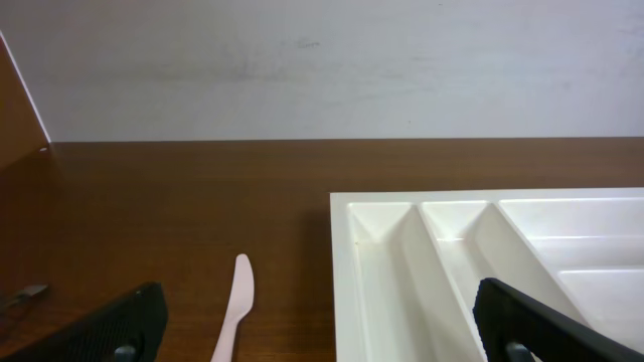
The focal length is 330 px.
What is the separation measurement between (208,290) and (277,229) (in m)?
0.11

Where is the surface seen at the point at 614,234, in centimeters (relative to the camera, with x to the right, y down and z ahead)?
(33.2, 6.0, 36.8)

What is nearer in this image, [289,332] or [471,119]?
[289,332]

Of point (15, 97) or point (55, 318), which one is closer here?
point (55, 318)

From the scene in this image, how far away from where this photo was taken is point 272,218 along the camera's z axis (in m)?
0.41

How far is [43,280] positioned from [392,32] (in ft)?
1.84

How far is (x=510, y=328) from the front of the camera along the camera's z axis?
0.258ft

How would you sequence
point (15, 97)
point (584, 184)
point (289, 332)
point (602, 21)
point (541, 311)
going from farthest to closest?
point (15, 97) → point (602, 21) → point (584, 184) → point (289, 332) → point (541, 311)

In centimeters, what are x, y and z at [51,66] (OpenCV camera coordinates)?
(-47.0, -19.9, 55.9)

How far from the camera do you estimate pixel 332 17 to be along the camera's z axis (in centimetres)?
51.9

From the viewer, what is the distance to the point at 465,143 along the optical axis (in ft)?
1.95

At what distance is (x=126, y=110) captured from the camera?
592 mm

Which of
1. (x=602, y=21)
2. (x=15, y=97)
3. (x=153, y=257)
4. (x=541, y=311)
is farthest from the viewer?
(x=15, y=97)

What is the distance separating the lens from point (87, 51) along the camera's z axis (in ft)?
1.79

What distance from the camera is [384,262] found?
34.4 centimetres

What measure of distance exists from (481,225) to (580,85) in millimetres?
412

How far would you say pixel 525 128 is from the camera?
1.988ft

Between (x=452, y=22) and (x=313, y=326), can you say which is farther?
(x=452, y=22)

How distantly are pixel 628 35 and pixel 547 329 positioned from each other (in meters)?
0.70

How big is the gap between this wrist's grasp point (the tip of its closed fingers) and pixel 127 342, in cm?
5.0

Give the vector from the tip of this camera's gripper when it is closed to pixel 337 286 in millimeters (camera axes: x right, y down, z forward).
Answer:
(12, 44, 150)

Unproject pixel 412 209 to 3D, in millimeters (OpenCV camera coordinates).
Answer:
(95, 30, 349)

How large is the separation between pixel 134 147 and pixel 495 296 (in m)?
0.66

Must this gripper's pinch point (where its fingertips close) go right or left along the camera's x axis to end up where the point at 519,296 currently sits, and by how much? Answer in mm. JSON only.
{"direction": "right", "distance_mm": 49}

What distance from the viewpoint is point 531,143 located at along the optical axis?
590mm

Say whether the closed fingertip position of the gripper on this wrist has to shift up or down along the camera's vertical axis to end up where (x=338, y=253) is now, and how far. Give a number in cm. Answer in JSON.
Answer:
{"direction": "down", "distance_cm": 2.7}

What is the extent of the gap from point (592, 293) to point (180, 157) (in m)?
0.58
